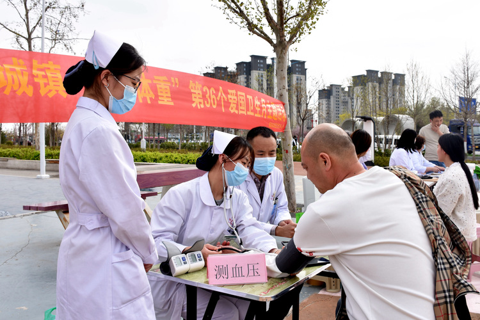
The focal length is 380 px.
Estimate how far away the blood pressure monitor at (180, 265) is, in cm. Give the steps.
Edge pixels: (176, 255), (181, 274)
Real size ~ 10.0 cm
Apparent size = sqrt((181 - 176)**2 + (274 - 255)**2) = 20 px
Depth = focal length * real size / apparent size = 380 * 10.0 / 20 = 190.0 cm
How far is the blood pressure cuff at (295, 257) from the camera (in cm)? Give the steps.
Edge pixels: (275, 261), (314, 256)
Real size ~ 17.8 cm
Apparent size = sqrt((314 - 275)**2 + (261 - 256)**2) = 39 px
Depth = focal length * real size / apparent size = 380 * 17.8 / 39 = 173.4 cm
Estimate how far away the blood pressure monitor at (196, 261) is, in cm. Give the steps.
Edge pixels: (192, 252), (197, 270)
Real size ~ 10.0 cm
Apparent size = sqrt((197 - 192)**2 + (270 - 252)**2) = 19 px
Depth = focal length * real size / apparent size = 380 * 10.0 / 19 = 200.0 cm
